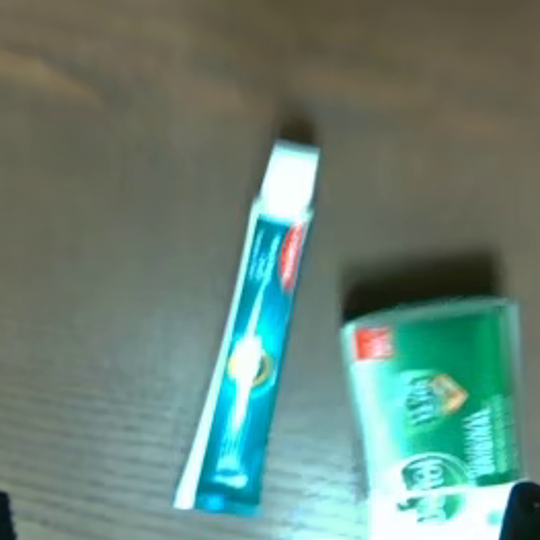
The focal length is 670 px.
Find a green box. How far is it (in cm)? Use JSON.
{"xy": [430, 352], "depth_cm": 21.9}
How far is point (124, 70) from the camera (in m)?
0.235
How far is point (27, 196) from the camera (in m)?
0.247
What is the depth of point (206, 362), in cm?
25.5
